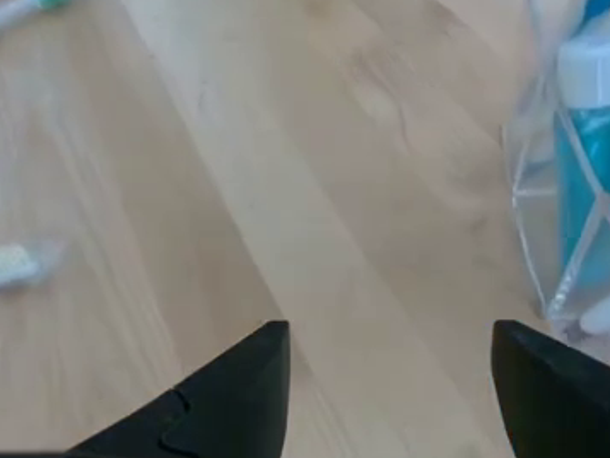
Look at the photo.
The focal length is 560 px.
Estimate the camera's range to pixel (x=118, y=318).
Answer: 25.4 centimetres, roughly.
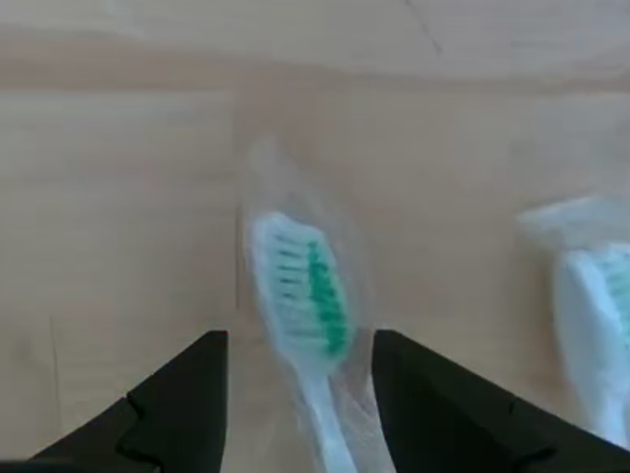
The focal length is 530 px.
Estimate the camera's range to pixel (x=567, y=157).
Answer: 11.6 centimetres, roughly.
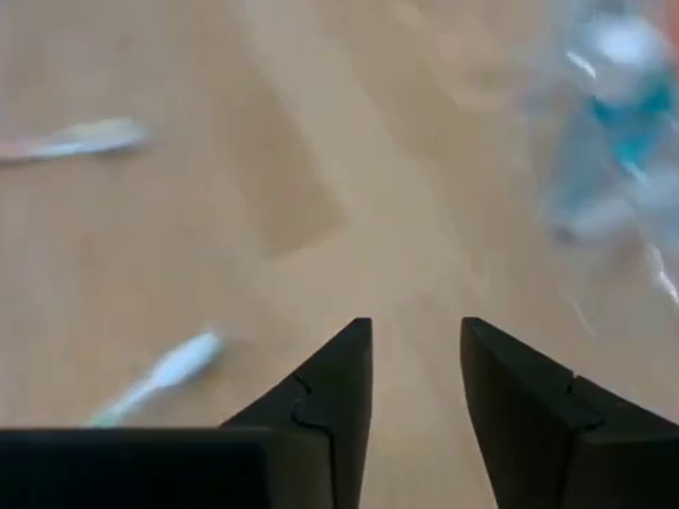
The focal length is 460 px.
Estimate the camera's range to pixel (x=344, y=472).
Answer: 6.8 centimetres, roughly.
